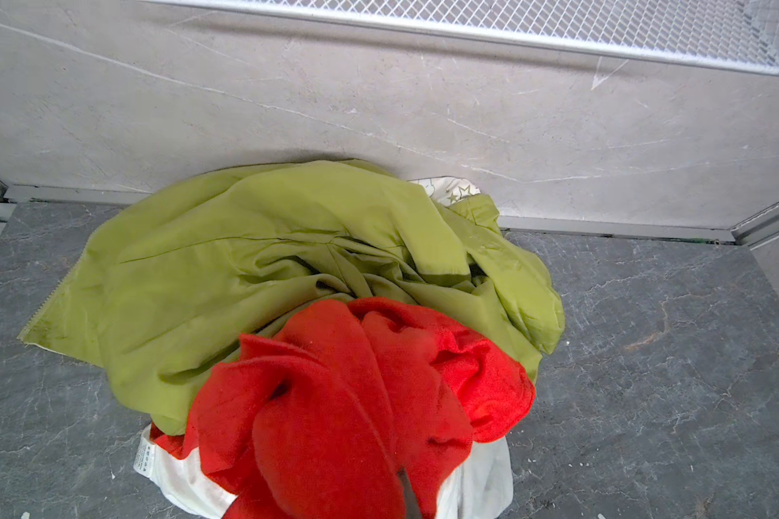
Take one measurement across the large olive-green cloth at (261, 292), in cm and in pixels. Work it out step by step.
True span ≈ 58.5 cm
Endpoints: (24, 329), (525, 251)
Apparent span = √((525 − 24)² + (329 − 251)²) = 507 px
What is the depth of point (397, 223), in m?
0.30
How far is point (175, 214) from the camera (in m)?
0.39
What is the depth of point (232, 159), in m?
0.42
